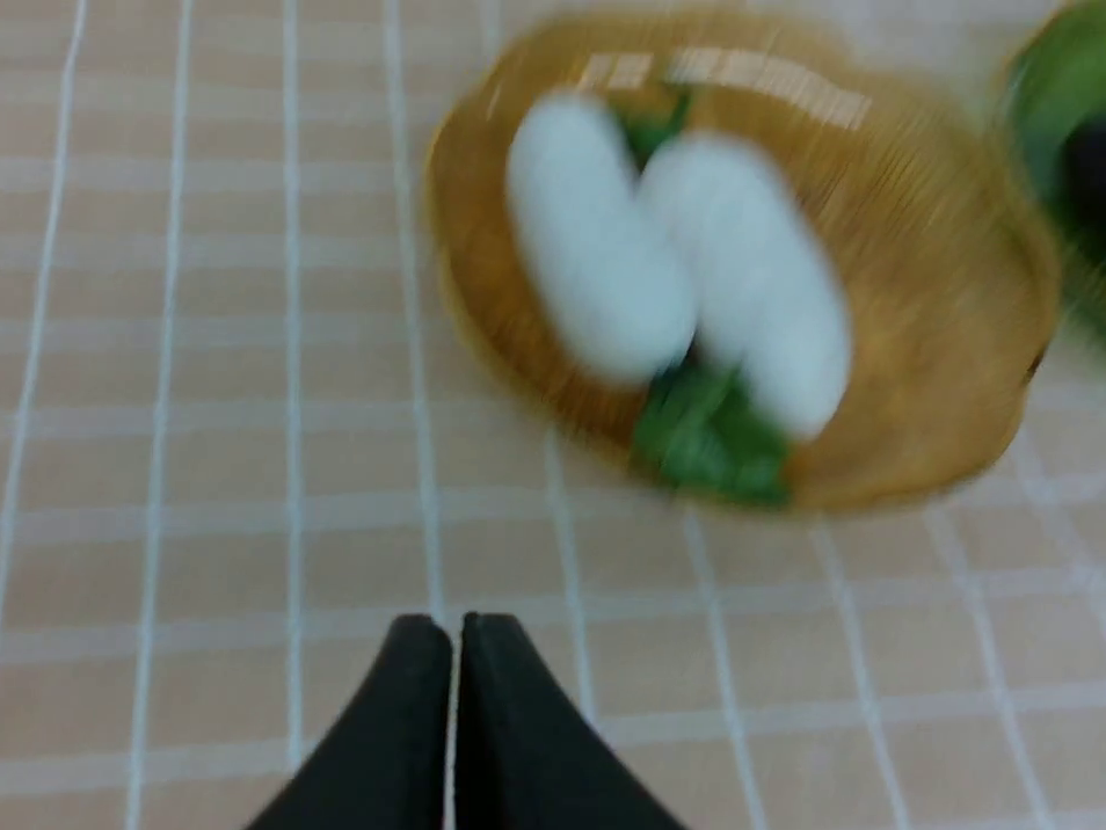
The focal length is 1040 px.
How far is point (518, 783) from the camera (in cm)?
8.1
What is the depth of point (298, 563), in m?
0.346
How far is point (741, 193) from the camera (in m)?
0.335
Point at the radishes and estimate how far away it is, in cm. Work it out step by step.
Location: (594, 245)
Edges: (529, 272), (649, 212)
Span in pixels = √((649 − 529)² + (272 − 212)²) = 134 px
Real span ≈ 4.2 cm
Depth = focal length × real span / span in pixels = 1040 × 4.2 / 134 = 32.6 cm
